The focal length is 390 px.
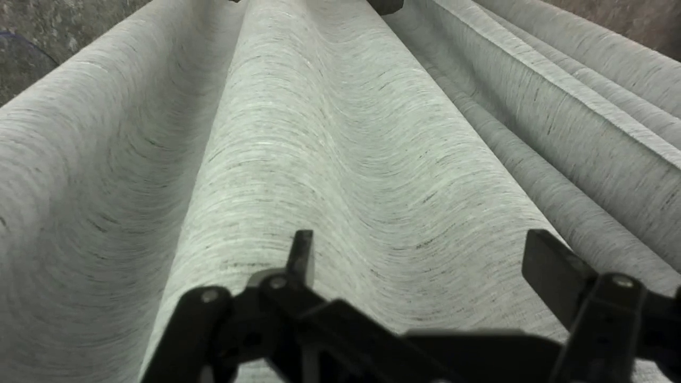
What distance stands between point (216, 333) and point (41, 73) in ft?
5.28

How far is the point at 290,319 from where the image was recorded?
0.330ft

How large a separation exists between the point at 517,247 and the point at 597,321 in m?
0.17

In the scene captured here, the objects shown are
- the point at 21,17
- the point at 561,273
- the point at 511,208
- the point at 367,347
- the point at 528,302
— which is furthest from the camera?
the point at 21,17

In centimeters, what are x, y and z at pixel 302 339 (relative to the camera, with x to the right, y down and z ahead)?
(-0.9, 3.6, 9.6)

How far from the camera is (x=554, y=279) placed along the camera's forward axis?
0.450 ft

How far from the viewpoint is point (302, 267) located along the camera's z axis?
0.417 feet

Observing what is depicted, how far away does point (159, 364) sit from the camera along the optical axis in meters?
0.08

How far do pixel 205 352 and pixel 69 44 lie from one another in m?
1.55

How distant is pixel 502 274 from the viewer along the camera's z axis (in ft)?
0.81

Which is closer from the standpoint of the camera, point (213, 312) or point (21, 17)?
point (213, 312)

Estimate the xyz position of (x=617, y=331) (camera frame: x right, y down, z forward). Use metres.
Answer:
(0.061, 0.031, 0.087)

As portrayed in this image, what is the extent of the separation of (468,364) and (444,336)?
0.01m

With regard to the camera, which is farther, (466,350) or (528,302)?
(528,302)

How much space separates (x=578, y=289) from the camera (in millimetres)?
124

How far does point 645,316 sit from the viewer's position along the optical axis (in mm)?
109

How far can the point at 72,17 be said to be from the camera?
4.027 ft

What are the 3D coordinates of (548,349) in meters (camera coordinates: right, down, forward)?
(0.048, 0.036, 0.090)

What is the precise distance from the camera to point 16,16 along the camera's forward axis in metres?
1.20

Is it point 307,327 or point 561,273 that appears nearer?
point 307,327

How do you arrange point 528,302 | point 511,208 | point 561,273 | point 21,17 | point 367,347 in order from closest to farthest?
point 367,347 → point 561,273 → point 528,302 → point 511,208 → point 21,17

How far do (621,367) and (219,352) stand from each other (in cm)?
9.1

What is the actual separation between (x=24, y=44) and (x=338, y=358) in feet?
5.34
